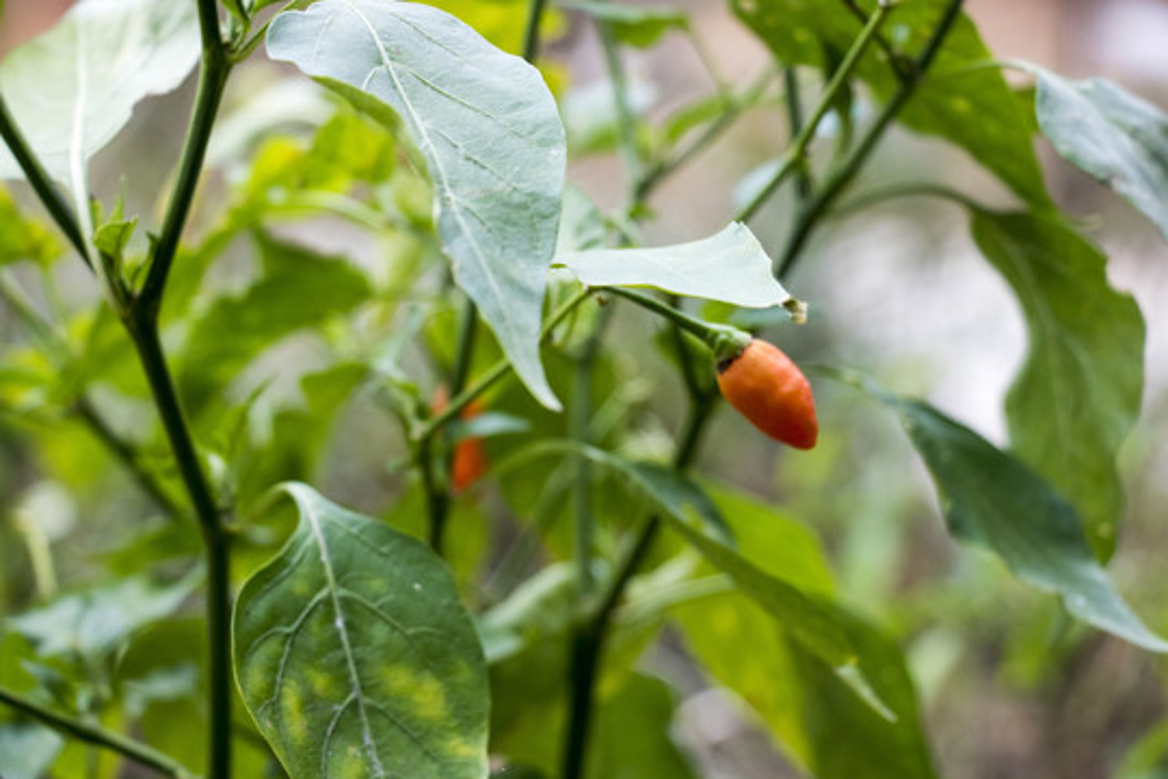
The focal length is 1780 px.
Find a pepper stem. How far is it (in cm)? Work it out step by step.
Position in the image: (693, 325)
Opposite edges: (604, 288), (745, 349)
Size in pixels = sqrt((745 - 604)^2 + (349 - 288)^2) = 154 px
Physical size: about 2.6 cm
Distance = focal length * physical size / size in pixels = 1780 * 2.6 / 154 = 30.1 cm
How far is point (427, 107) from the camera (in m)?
0.278
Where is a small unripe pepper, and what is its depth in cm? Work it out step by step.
Position in the image: (771, 394)
Opposite edges: (738, 355), (814, 444)
Size in pixels = sqrt((814 - 738)^2 + (444 - 355)^2) = 117 px
Physical size: about 2.0 cm
Distance = focal length * physical size / size in pixels = 1780 * 2.0 / 117 = 30.4 cm
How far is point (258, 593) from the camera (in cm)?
32.1
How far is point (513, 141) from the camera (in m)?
0.273
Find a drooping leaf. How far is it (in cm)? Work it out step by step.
Position in the image: (1069, 364)
Opposite edges: (1039, 217), (1108, 555)
Size in pixels = sqrt((1108 - 1039)^2 + (555 - 217)^2) = 345 px
Physical size: about 8.0 cm
Distance = focal length * physical size / size in pixels = 1780 * 8.0 / 345 = 41.3 cm
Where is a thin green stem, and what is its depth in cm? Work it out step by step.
Position in the image: (189, 156)
Opposite edges: (152, 317), (215, 3)
Size in pixels = sqrt((215 - 152)^2 + (317 - 3)^2) = 320 px
Physical size: about 5.5 cm
Distance = focal length * physical size / size in pixels = 1780 * 5.5 / 320 = 30.6 cm
